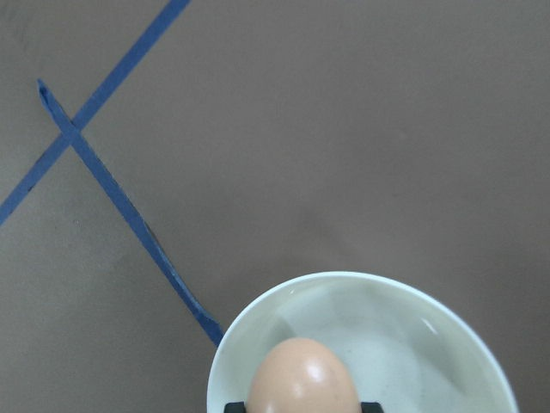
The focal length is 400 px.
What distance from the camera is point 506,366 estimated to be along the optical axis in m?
0.197

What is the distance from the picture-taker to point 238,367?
0.203 meters

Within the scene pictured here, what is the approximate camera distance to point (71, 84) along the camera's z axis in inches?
10.48

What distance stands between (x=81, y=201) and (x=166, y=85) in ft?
0.316

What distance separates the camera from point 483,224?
0.653 ft

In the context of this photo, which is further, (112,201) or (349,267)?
(112,201)

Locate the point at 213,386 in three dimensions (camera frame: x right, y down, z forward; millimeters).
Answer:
(-29, 84, 189)

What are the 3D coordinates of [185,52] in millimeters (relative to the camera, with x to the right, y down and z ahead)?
(-55, -95, 243)

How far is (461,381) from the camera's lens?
19.7cm

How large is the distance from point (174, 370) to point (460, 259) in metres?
0.179

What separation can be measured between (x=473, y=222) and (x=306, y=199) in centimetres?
8.6

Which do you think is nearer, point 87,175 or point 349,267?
point 349,267

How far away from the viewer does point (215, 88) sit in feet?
0.780

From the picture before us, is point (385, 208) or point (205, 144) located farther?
point (205, 144)

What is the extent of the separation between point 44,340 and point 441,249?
26.6cm

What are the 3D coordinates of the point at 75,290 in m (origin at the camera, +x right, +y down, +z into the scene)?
(-0.135, 0.055, 0.269)

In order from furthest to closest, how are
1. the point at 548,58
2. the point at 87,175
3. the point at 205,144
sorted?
the point at 87,175 → the point at 205,144 → the point at 548,58

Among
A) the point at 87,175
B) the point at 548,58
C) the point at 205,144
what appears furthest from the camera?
the point at 87,175

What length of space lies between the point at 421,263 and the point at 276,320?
0.270 feet

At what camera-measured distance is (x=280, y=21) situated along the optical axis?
0.739 feet

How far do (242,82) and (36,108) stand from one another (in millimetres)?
152

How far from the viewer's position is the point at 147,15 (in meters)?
0.249

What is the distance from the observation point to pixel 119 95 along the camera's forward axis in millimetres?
256
